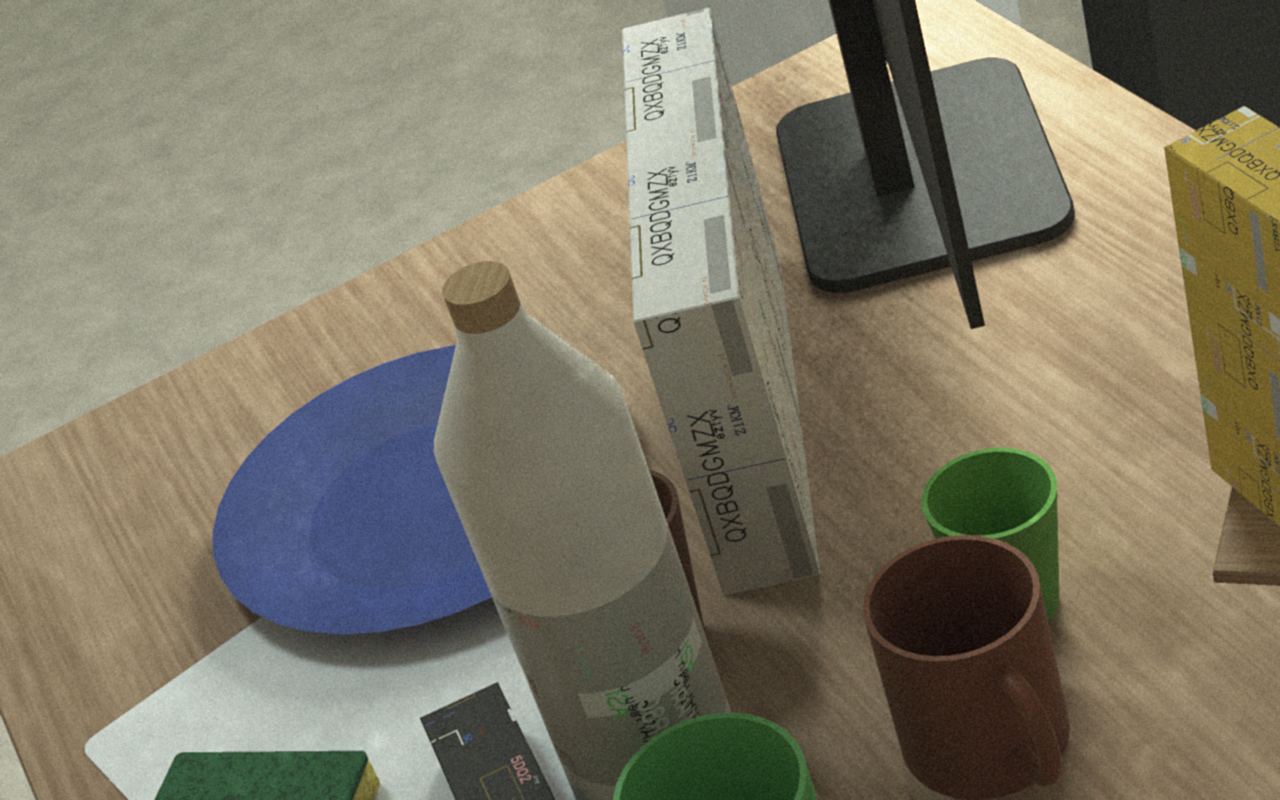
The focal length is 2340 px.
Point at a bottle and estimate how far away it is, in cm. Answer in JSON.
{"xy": [568, 535], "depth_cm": 102.3}
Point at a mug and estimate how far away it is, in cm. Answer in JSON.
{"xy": [979, 694], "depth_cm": 106.6}
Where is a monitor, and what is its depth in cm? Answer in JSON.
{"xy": [880, 179], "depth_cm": 149.8}
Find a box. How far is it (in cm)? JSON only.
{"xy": [714, 305], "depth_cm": 114.8}
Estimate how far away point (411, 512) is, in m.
1.386
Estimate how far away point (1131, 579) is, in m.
1.197
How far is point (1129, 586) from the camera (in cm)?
119.3
